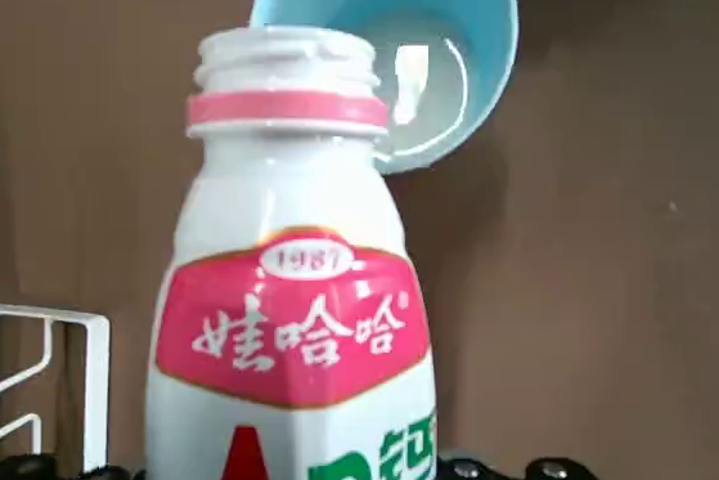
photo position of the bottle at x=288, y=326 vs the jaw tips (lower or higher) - higher
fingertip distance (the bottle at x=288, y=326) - 3 inches
